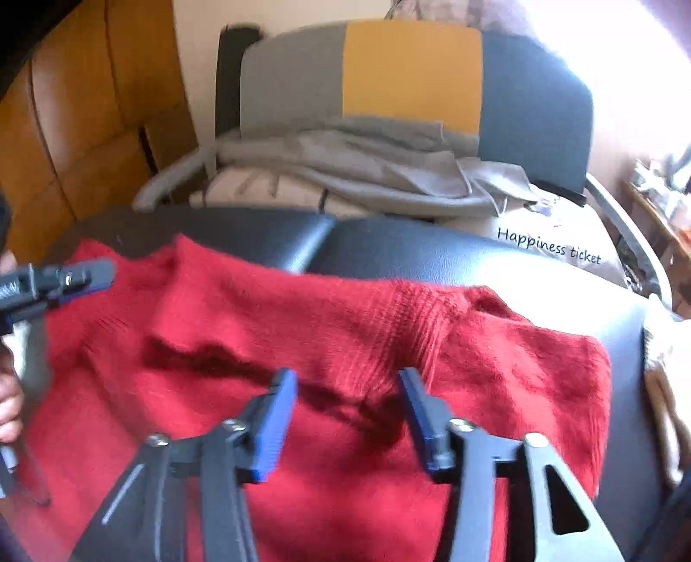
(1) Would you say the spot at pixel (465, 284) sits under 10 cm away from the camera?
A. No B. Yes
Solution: A.
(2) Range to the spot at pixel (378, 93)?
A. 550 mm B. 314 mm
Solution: A.
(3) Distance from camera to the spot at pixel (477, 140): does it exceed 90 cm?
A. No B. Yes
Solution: A.
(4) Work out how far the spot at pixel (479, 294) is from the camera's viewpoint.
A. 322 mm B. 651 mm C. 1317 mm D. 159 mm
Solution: D.
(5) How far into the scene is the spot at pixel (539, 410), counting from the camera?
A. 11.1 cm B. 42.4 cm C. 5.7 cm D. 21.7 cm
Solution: A.
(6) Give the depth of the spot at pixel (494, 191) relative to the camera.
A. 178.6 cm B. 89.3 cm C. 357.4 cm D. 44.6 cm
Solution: D.
